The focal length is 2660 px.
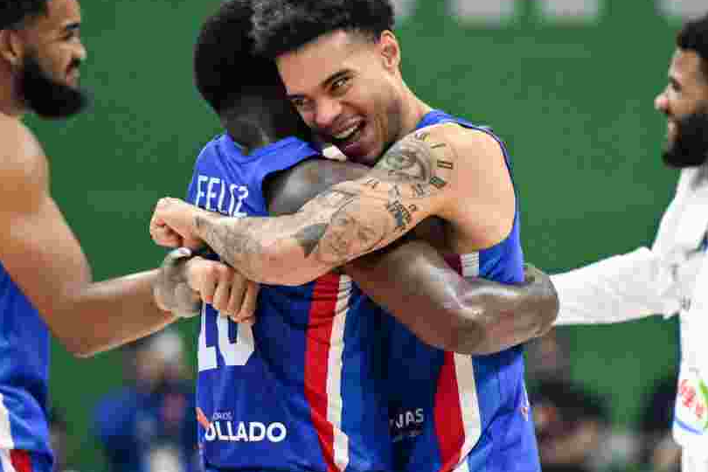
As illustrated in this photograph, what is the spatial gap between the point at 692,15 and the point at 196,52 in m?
14.4

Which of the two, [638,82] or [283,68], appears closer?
[283,68]

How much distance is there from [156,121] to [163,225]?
14221 millimetres

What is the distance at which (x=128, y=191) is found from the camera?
2116cm

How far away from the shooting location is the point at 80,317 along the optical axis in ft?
24.6

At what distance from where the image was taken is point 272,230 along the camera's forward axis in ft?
20.9

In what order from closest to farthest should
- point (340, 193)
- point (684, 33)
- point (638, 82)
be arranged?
point (340, 193)
point (684, 33)
point (638, 82)

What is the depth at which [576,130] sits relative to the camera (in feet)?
69.0

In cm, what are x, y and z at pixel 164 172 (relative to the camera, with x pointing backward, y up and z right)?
(-2117, 50, -151)

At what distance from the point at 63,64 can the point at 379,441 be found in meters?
1.99

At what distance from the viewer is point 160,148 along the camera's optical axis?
21.2m

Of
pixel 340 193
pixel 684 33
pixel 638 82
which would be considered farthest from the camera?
pixel 638 82

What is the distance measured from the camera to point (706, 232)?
10.3m

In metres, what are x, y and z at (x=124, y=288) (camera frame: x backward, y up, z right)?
(-7.58, -0.15, -0.65)

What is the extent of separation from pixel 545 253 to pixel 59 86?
508 inches

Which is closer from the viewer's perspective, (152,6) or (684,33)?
(684,33)

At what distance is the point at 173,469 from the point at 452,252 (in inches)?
460

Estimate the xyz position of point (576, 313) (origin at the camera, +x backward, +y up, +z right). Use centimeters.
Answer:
(-1052, -31, 88)

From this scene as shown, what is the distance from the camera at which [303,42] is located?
22.2 ft

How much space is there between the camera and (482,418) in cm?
682

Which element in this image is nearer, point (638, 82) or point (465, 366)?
point (465, 366)

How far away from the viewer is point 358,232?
247 inches

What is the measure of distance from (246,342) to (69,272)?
886 mm
